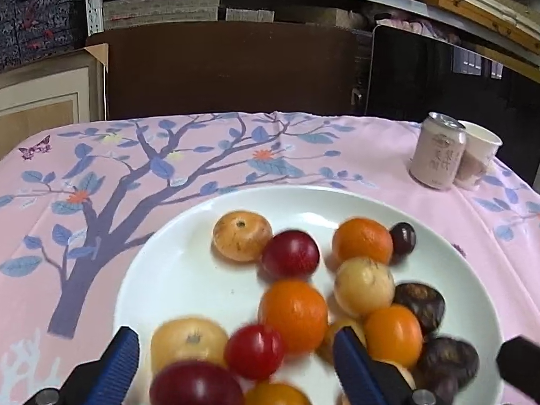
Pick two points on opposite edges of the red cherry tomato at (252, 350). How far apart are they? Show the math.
Real size ≈ 2.8 cm
Opposite edges: (228, 339), (281, 363)
Size in pixels = √((281 − 228)² + (363 − 339)²) = 58 px
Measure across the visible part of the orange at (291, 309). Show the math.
Real size ≈ 4.3 cm
Opposite edges: (272, 285), (320, 344)
Size in pixels = √((320 − 272)² + (344 − 285)²) = 76 px
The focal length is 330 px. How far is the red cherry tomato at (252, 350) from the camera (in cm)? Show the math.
Distance from the camera = focal length × real size ÷ size in pixels = 330 × 2.8 ÷ 58 = 15.9 cm
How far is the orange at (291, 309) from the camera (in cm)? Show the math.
Distance from the camera = focal length × real size ÷ size in pixels = 330 × 4.3 ÷ 76 = 18.7 cm
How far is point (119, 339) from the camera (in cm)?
10.5
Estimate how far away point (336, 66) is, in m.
0.939
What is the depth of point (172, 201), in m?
0.322
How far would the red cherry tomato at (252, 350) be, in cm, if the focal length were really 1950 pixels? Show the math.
Distance from the camera = focal length × real size ÷ size in pixels = 1950 × 2.8 ÷ 58 = 94.1 cm
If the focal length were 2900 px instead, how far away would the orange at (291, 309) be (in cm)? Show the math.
Distance from the camera = focal length × real size ÷ size in pixels = 2900 × 4.3 ÷ 76 = 164.1 cm
